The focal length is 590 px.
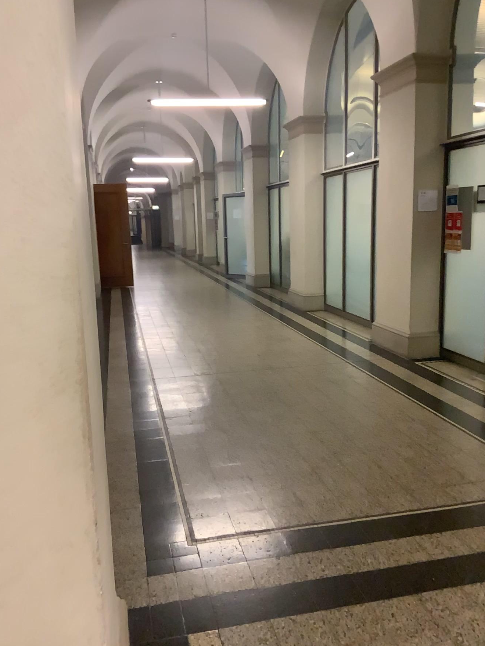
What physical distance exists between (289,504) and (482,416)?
6.40ft

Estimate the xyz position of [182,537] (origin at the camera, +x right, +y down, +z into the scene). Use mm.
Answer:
(-289, 1021, 2801)

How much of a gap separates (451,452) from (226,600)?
6.52 feet

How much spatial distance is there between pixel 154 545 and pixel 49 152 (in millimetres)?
2179

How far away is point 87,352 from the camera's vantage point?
115 centimetres

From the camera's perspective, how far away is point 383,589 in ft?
7.83

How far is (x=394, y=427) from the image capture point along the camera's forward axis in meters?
4.19

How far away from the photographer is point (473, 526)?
2.84 metres

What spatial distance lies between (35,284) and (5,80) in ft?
1.14

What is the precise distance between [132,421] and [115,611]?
2917mm

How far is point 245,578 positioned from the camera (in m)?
2.48

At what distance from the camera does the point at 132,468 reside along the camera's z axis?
3.60m

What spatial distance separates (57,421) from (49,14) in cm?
71

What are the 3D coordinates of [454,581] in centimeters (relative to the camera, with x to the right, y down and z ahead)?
(88, 107, 243)

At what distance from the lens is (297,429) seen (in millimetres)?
4194

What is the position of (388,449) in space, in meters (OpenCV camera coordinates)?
(0.95, 0.82, 3.81)

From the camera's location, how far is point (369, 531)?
282cm

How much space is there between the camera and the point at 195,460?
12.1 feet
